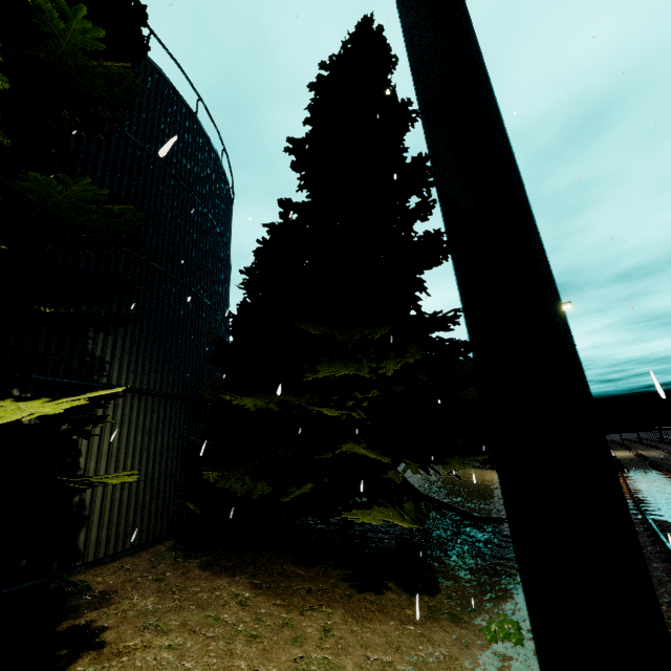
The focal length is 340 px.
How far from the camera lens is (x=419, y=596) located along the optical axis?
5.40m

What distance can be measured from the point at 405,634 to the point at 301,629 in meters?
1.38

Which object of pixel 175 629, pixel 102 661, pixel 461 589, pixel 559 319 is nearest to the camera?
pixel 559 319

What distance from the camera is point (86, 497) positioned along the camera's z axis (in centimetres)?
589

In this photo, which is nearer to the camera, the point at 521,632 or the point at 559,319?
the point at 559,319

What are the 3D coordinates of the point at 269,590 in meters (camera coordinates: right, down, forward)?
(-1.05, 4.10, 5.38)

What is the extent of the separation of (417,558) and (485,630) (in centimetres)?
249

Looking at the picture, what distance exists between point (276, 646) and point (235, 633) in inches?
23.1

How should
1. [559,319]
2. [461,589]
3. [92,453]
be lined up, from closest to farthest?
[559,319] < [461,589] < [92,453]

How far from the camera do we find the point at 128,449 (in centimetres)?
676

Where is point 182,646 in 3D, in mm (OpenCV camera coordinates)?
(-1824, 3717, 4012)

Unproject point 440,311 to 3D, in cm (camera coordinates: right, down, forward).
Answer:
(220, -49, 700)

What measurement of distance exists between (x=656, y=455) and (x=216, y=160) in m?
43.1

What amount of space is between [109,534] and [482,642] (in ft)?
20.7

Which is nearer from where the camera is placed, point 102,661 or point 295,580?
point 102,661

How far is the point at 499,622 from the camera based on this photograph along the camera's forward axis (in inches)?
174

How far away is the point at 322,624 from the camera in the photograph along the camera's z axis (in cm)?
461

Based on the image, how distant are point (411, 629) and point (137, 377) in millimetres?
6707

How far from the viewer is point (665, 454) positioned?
101 ft

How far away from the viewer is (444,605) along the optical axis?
16.9 feet

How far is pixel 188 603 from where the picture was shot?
16.1 ft

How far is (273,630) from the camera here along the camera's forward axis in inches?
174

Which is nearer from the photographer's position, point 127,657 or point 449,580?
point 127,657
